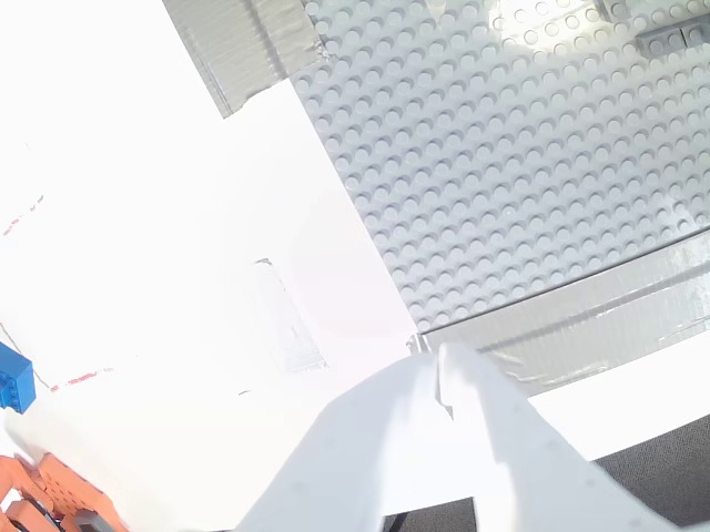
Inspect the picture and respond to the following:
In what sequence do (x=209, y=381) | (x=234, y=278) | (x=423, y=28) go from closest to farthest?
1. (x=423, y=28)
2. (x=234, y=278)
3. (x=209, y=381)

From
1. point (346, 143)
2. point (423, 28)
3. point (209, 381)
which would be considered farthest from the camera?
point (209, 381)

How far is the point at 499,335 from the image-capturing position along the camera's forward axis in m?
0.24

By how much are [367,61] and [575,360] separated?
148 millimetres

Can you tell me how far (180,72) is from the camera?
0.21 m

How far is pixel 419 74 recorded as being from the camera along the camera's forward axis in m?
0.20

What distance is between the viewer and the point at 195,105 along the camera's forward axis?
22.0 centimetres

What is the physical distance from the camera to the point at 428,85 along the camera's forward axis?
0.20 metres

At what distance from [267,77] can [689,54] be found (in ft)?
0.51

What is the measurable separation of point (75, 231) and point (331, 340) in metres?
0.13

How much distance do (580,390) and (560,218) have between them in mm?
84

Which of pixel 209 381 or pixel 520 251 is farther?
pixel 209 381

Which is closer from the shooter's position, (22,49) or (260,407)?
(22,49)

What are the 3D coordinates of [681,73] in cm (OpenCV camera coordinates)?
(10.6, -6.1, 18.7)

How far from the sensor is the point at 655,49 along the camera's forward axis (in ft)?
0.58

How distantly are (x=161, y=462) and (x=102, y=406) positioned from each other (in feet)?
0.16

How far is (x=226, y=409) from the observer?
0.28m

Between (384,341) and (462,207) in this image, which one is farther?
(384,341)

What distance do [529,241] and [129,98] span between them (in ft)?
0.56

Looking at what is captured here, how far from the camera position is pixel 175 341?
26.7cm

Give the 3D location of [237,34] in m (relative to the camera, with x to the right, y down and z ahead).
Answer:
(-0.056, -0.077, 0.205)

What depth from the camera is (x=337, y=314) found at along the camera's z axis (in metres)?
0.25

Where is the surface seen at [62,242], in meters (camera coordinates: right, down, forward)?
(-0.159, 0.000, 0.254)
